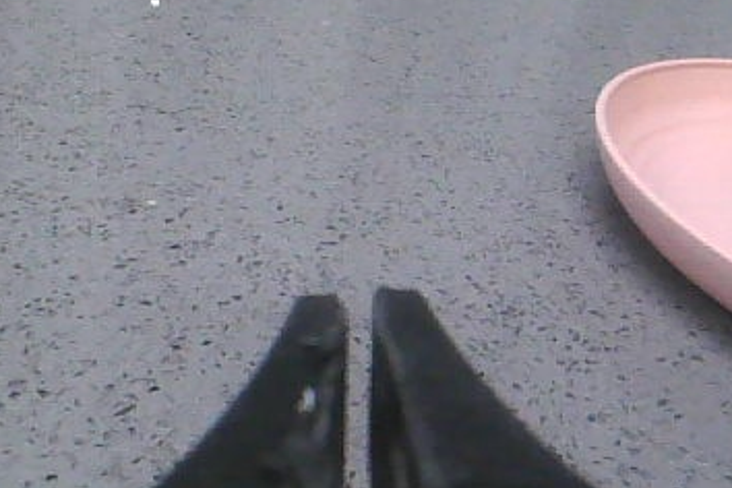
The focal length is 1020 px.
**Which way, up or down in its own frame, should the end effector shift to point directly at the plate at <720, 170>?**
down

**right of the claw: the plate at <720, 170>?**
yes

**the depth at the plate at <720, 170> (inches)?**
14.3

